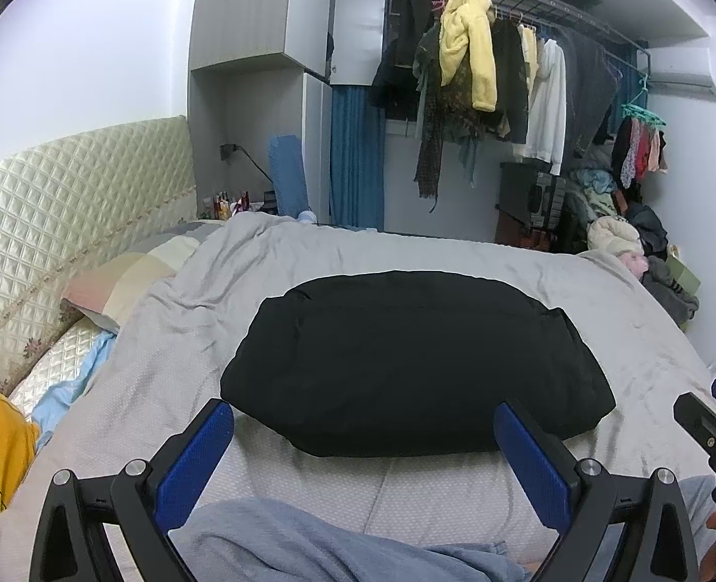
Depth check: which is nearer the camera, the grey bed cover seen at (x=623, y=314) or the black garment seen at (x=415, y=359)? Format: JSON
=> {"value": "black garment"}
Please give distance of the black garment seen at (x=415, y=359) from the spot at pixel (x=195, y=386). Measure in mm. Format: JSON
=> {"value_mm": 369}
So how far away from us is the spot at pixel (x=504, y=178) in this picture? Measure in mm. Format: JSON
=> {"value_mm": 2221}
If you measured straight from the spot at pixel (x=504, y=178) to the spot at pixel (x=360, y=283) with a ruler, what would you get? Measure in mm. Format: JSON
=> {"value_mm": 2279}
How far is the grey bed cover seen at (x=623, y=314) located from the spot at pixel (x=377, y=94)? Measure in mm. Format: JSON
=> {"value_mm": 1787}
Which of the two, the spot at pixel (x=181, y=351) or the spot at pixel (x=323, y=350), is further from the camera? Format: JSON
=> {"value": "spot at pixel (x=181, y=351)"}
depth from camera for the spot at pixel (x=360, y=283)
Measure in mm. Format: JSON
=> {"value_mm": 487}
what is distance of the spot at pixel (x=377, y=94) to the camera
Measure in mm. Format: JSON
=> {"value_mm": 1705}
